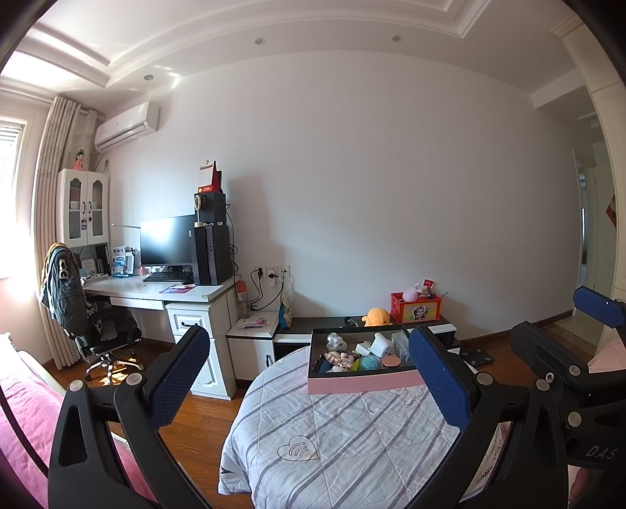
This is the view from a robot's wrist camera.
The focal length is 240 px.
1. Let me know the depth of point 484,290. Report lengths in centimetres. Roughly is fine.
165 centimetres
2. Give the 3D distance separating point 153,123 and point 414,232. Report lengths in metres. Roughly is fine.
2.42 metres
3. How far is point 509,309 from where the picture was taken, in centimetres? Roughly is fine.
165 centimetres
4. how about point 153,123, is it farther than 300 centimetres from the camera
no
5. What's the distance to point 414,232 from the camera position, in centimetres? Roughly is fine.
164 centimetres
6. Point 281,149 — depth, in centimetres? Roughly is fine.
163 centimetres
